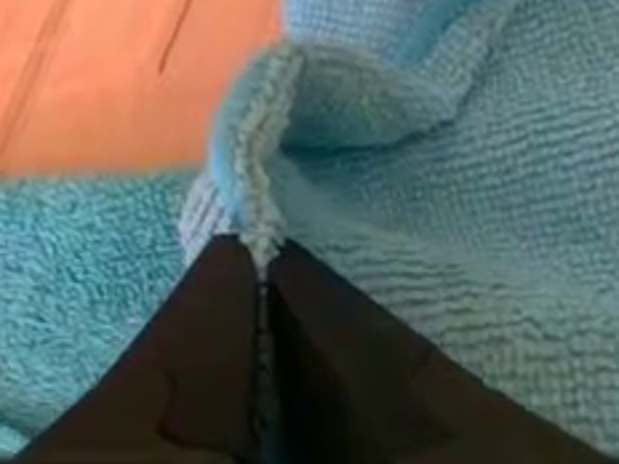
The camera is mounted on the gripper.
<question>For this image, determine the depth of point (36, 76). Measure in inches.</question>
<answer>Approximately 7.4 in.</answer>
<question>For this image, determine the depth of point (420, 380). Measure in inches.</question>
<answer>Approximately 2.8 in.</answer>
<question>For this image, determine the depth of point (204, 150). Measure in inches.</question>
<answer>Approximately 6.9 in.</answer>
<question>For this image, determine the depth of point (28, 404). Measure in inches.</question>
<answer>Approximately 7.1 in.</answer>
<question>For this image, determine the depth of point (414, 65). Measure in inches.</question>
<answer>Approximately 5.9 in.</answer>
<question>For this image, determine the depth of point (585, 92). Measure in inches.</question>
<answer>Approximately 5.7 in.</answer>
